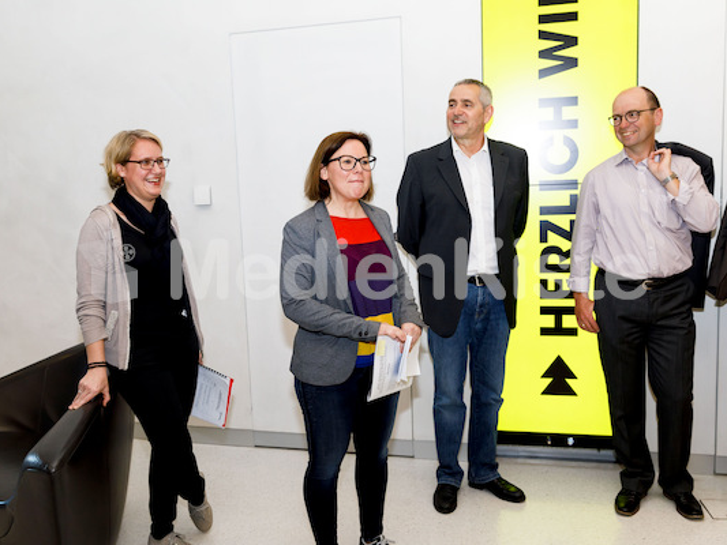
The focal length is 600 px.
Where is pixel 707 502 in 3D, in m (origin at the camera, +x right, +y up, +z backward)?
(1.67, -1.12, -2.93)

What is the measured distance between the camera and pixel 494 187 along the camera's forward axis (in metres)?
2.86

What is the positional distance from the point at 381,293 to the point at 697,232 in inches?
63.0

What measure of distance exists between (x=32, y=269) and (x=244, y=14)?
7.32 ft

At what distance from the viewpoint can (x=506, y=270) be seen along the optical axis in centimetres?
289

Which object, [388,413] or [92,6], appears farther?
[92,6]

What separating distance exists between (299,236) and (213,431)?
2.28m

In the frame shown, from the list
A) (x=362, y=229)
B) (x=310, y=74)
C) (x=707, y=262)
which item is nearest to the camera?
(x=362, y=229)

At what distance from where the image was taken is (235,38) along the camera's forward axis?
3548 millimetres

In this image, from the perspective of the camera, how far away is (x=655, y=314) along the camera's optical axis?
8.95ft

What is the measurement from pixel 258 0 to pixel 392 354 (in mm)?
2492

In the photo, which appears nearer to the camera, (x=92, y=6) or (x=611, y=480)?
(x=611, y=480)

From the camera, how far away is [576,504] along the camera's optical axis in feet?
9.65

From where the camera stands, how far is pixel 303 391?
2.10 m

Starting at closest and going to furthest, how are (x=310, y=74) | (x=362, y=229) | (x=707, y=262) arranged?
(x=362, y=229), (x=707, y=262), (x=310, y=74)

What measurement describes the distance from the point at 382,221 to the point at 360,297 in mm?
335

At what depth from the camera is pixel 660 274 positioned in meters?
2.71

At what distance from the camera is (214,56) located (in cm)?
359

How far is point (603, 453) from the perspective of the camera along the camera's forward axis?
3382mm

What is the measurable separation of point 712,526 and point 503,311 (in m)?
1.32

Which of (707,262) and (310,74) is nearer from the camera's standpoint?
(707,262)

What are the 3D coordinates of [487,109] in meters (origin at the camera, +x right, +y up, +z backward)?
(0.60, 0.79, -2.90)

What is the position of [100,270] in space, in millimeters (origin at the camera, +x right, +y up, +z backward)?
(-981, 8, -2235)
